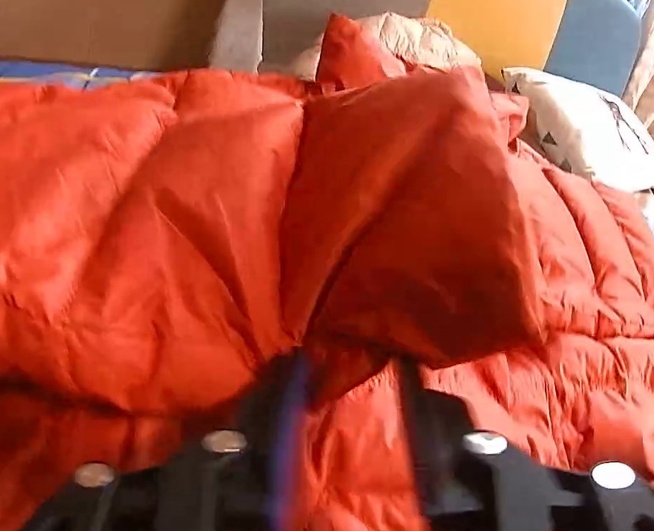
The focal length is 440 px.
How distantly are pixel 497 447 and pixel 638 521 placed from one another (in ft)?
0.102

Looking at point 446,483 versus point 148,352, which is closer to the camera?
point 446,483

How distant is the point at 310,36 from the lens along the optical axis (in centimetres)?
84.1

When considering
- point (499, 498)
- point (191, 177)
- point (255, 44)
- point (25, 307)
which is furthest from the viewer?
point (255, 44)

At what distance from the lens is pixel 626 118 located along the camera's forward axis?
875 mm

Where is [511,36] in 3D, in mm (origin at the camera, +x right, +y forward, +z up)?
(466, 941, 585)

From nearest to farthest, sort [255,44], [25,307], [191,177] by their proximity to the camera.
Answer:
[25,307], [191,177], [255,44]

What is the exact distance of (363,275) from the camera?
4.26 inches

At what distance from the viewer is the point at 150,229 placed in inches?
4.39

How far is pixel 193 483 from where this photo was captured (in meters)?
0.064

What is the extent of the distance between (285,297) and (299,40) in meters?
0.873

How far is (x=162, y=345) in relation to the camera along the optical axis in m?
0.106

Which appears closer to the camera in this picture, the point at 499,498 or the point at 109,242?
the point at 499,498

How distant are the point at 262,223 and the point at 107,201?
0.157 ft

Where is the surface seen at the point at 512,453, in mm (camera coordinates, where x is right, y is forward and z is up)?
(33, 69, -34)

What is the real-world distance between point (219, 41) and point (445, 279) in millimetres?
509

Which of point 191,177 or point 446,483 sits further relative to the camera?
point 191,177

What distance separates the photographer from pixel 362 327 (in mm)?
110

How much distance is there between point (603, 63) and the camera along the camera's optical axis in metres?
1.041

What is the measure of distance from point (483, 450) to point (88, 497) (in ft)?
0.230

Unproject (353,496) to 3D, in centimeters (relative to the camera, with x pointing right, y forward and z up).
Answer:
(0.8, 12.5, -7.3)

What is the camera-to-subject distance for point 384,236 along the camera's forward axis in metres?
0.106
